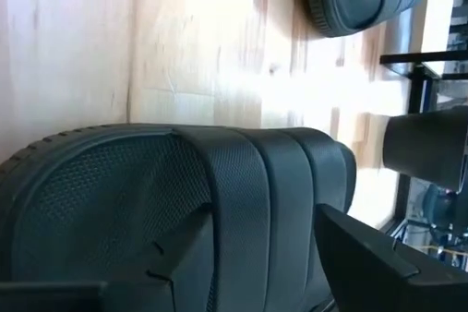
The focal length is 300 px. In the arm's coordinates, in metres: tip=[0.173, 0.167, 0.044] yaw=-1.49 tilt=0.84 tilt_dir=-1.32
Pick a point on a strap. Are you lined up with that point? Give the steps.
Strap: pixel (255, 175)
Where the gripper would land if lowered straight down: (244, 205)
Gap right in the picture ≈ 0.009 m
Gap up in the picture ≈ 0.009 m
Picture right, in the arm's axes = (cos(yaw), sin(yaw)) = (cos(-1.49), sin(-1.49)) = (0.081, -0.997)
Picture up, in the arm's axes = (-sin(yaw), cos(yaw)) = (0.997, 0.081)
Move = gap right × picture right + gap up × picture up = 0.009 × (0.081, -0.997) + 0.009 × (0.997, 0.081) = (0.010, -0.008) m
New position = tip + move = (0.173, 0.167) + (0.010, -0.008) = (0.183, 0.159) m
Distance to move = √(0.010² + (-0.008)²) = 0.013 m
Lined up (within 0.02 m)? 0.013 < 0.02, so yes
